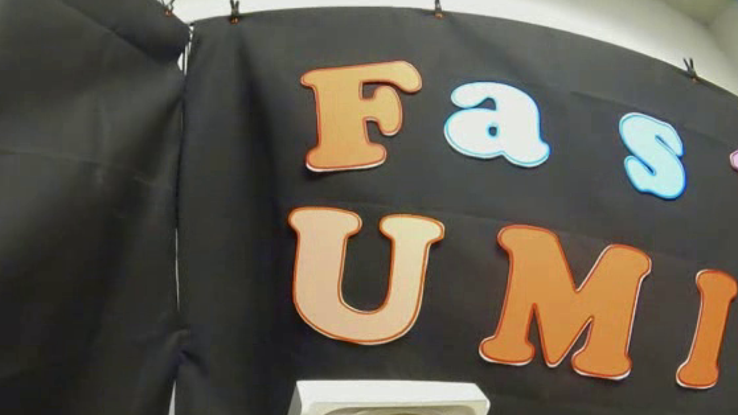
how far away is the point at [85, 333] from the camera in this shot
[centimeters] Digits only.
59.4
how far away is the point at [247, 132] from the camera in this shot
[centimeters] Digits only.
103.9
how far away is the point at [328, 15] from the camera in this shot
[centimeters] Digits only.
102.6
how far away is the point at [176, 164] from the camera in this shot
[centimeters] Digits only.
99.9
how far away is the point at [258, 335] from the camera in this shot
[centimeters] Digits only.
92.5
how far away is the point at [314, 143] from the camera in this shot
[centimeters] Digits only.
96.0
